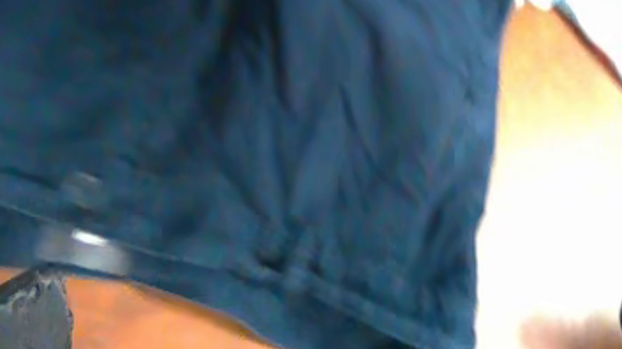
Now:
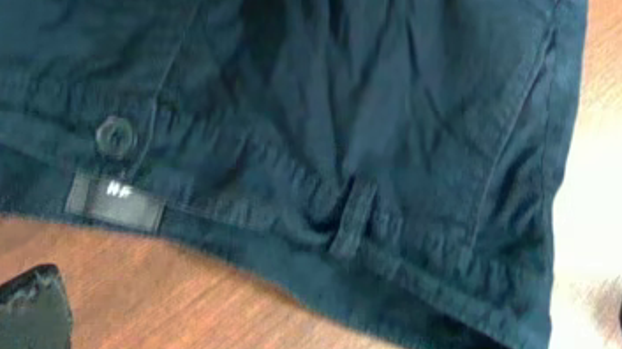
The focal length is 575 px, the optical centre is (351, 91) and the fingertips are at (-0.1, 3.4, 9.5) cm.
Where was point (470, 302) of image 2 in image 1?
[404, 322]
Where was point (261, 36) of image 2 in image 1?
[214, 101]
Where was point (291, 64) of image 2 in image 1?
[242, 126]
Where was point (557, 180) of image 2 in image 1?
[479, 217]
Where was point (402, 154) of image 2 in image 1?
[341, 199]
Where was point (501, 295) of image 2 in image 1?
[431, 315]
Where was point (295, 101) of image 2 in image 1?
[246, 157]
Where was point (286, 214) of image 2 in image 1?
[240, 254]
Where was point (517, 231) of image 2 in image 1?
[444, 261]
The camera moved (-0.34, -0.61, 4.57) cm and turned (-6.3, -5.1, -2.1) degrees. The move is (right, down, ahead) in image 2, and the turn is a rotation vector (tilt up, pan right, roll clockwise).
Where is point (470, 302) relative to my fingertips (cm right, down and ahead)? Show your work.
In image 1: (404, 322)
Lens distortion: small
Without the rotation = (404, 322) rotated by (6.3, 5.1, 2.1) degrees = (446, 256)
Shift in y = 256 - 302 = -46 px
Pixels from centre = 256 - 91 = 165 px
Depth = (focal length * move down - pixels from centre * move ahead) / shift = (575 * (-0.61) - 165 * 4.57) / (-46) = (-350.75 - 754.05) / (-46) = -1104.8 / (-46) = 24.0 cm
Right of the camera = (x - centre x) * depth / focal length = (470 - 351) * 24.0 / 575 = 5.0 cm
Down from the camera = (y - centre y) * depth / focal length = (302 - 91) * 24.0 / 575 = 8.8 cm
From the fingertips = (right, down, depth) - fingertips = (5.0, 8.8, 24.0) - (-0.1, 3.4, 9.5) = (5.1, 5.4, 14.5) cm
Is that point where the fingertips would close? no
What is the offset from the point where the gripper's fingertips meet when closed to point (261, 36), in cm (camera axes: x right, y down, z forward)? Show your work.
In image 1: (214, 101)
Lens distortion: small
Without the rotation = (214, 101) rotated by (6.3, 5.1, 2.1) degrees = (268, 34)
Shift in x = 268 - 261 = 7 px, too small to triangulate
Depth ~ 28.3 cm
Right of the camera = (x - centre x) * depth / focal length = (261 - 351) * 28.3 / 575 = -4.4 cm
Down from the camera = (y - centre y) * depth / focal length = (36 - 91) * 28.3 / 575 = -2.7 cm
From the fingertips = (right, down, depth) - fingertips = (-4.4, -2.7, 28.3) - (-0.1, 3.4, 9.5) = (-4.3, -6.1, 18.8) cm
Is that point where the fingertips would close? no
